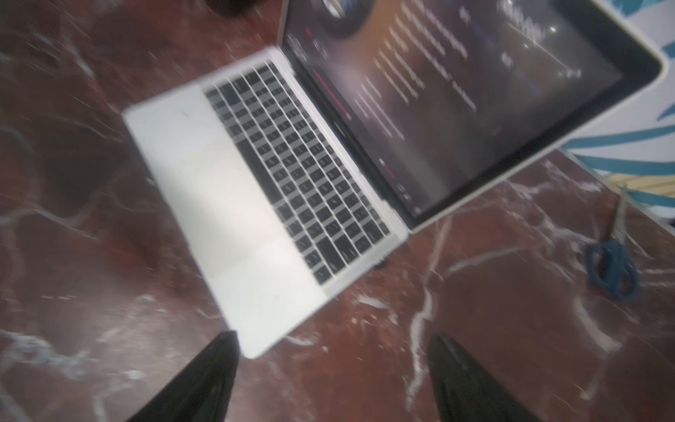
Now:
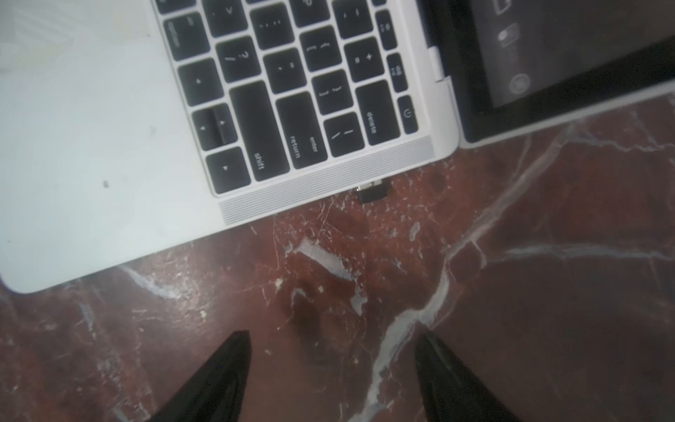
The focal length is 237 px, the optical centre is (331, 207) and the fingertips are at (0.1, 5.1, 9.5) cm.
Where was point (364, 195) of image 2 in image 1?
[378, 266]
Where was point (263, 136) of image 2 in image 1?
[332, 256]
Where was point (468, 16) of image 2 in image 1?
[389, 186]
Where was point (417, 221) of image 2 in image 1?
[404, 270]
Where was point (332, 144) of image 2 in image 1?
[359, 249]
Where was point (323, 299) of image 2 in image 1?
[376, 322]
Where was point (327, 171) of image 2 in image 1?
[361, 261]
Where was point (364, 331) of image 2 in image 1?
[400, 331]
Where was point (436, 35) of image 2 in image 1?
[383, 195]
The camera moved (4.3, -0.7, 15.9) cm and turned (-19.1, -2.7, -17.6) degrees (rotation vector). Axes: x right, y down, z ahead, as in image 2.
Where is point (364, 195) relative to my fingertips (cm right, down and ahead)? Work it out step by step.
Same point in image 1: (378, 266)
Lens distortion: small, but non-square pixels can throw off triangulation
Estimated depth ≈ 11.8 cm
Right of the camera = (x − centre x) × depth / focal length = (364 − 331) × 11.8 / 237 = 1.6 cm
Down from the camera = (y − centre y) × depth / focal length = (195 − 207) × 11.8 / 237 = -0.6 cm
From the fingertips = (right, down, depth) − fingertips = (1.6, -0.6, 11.8) − (0.1, 5.1, 9.5) = (1.5, -5.7, 2.3) cm
Would closing now pinch that exact spot? no
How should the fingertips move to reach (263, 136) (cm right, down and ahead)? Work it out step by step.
Same point in image 1: (332, 256)
Lens distortion: small
With the camera's turn undone = (332, 256) rotated by (19.1, 2.7, 17.6) degrees = (340, 177)
Parallax in x = 340 − 263 = 77 px
Pixels from centre = 340 − 331 = 9 px
Depth = (focal length × move right − pixels from centre × move ahead) / parallax = (237 × 4.3 − 9 × 15.9) / 77 = (1019.1 − 143.1) / 77 = 876 / 77 = 11.4 cm
Right of the camera ≈ -3.3 cm
Down from the camera ≈ -3.2 cm
From the fingertips = (right, down, depth) − fingertips = (-3.3, -3.2, 11.4) − (0.1, 5.1, 9.5) = (-3.4, -8.3, 1.9) cm
Would closing now pinch that exact spot? no
